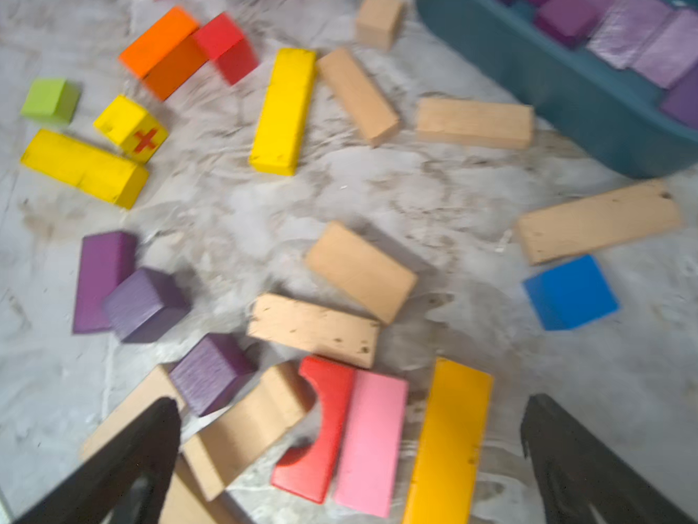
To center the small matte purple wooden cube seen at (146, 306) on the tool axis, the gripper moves 0.120 metres left and 0.046 metres down.
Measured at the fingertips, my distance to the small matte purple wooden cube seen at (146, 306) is 0.160 metres.
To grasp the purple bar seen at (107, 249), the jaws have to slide left.
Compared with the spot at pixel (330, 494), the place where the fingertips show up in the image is higher.
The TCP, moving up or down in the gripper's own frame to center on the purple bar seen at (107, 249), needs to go 0.035 metres down.
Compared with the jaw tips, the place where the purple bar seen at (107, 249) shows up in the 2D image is higher.
